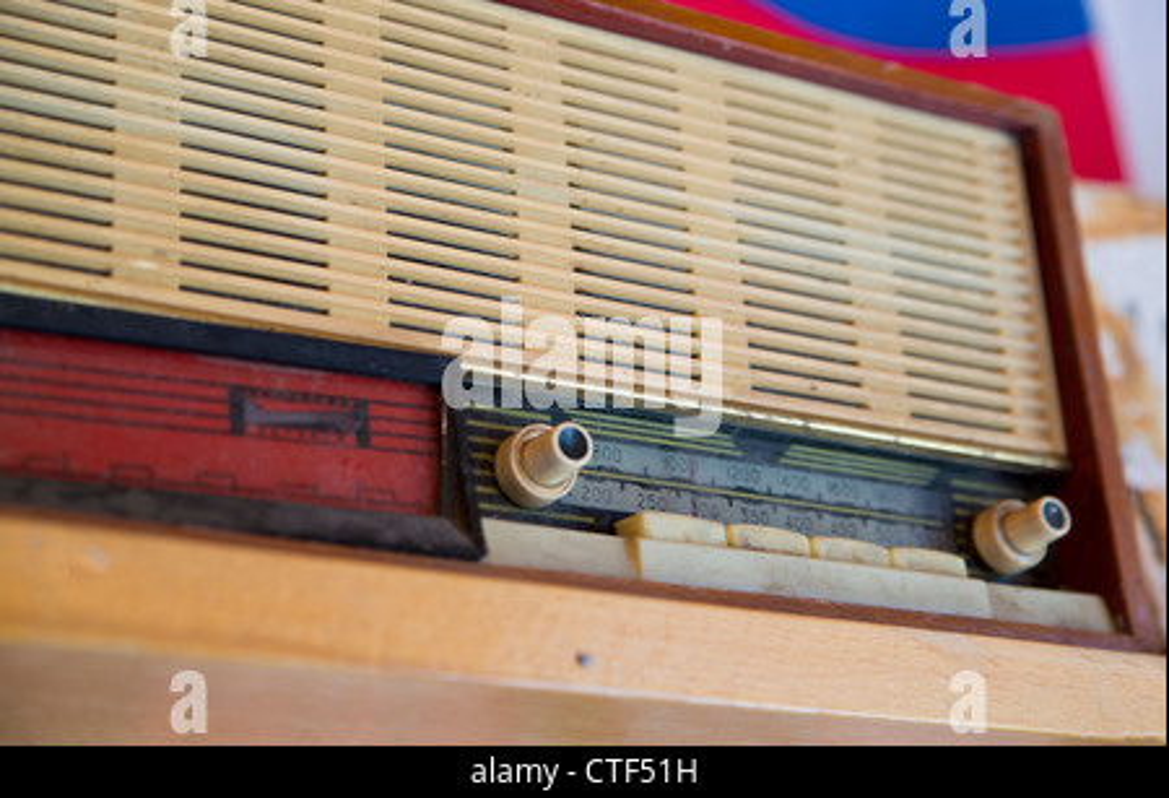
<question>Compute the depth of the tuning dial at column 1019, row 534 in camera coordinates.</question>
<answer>79.2 cm</answer>
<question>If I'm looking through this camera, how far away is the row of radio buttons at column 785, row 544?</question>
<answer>74.6 cm</answer>
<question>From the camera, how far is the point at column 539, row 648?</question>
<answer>66.4 cm</answer>
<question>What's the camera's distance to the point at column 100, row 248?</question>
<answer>69.4 cm</answer>
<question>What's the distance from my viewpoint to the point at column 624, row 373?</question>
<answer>75.1 cm</answer>
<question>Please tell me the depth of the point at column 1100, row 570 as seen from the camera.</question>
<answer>81.5 cm</answer>
